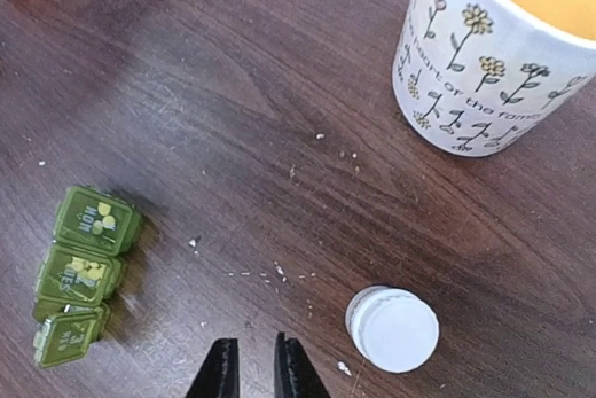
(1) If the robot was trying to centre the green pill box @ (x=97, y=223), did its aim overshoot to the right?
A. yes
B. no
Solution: A.
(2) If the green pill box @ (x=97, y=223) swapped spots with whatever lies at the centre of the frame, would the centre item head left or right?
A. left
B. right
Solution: A.
